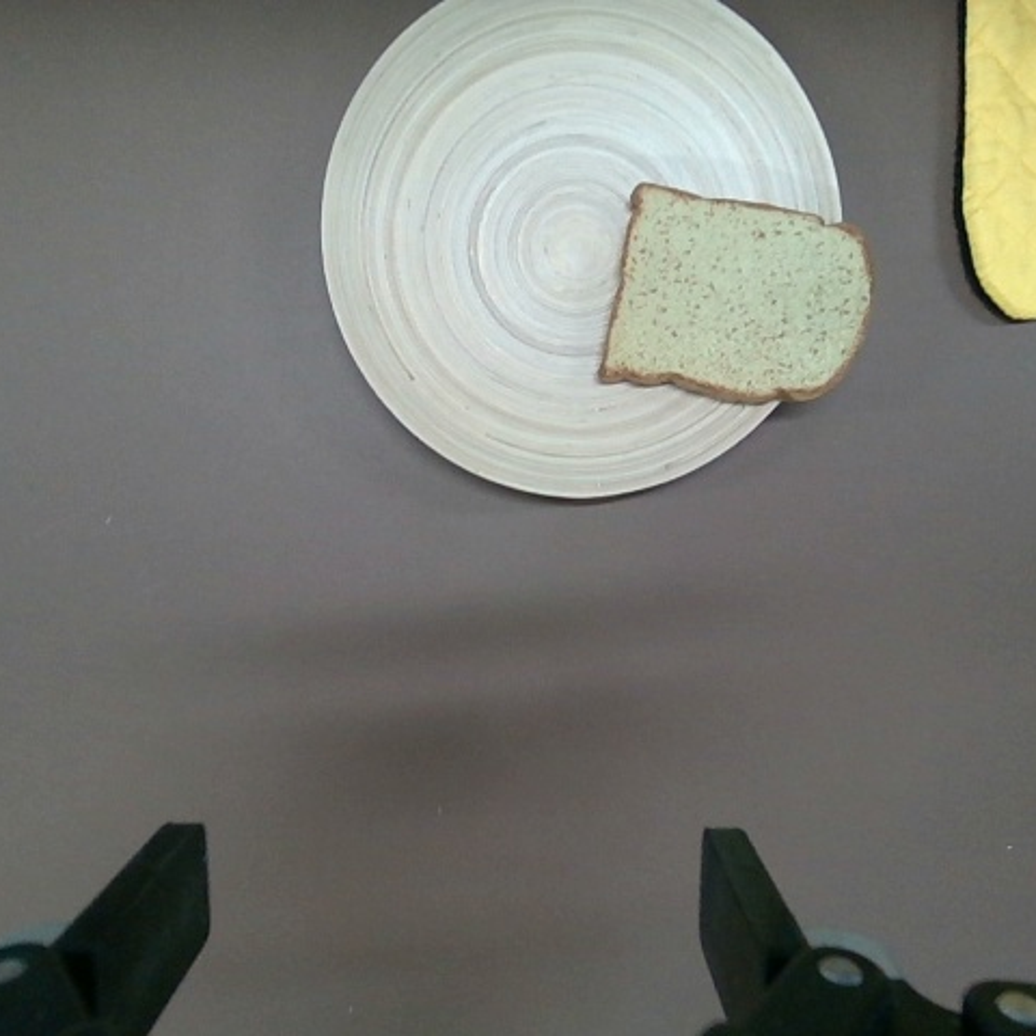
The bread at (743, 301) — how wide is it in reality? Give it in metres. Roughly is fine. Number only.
0.14
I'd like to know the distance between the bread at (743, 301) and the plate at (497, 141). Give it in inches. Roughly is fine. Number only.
7
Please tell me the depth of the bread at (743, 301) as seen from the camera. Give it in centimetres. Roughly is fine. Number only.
48
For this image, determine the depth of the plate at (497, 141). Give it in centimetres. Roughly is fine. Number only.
50
